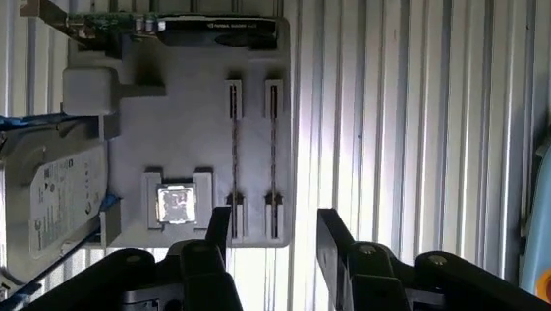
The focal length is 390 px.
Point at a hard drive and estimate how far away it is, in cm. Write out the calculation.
Location: (38, 173)
Endpoints: (32, 281), (39, 122)
Size in pixels = sqrt((39 - 32)^2 + (281 - 122)^2) = 159 px
Physical size: about 10.1 cm
Distance = focal length * physical size / size in pixels = 390 * 10.1 / 159 = 24.8 cm
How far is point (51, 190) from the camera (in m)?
0.268
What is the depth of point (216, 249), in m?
0.108
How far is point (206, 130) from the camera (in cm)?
36.1
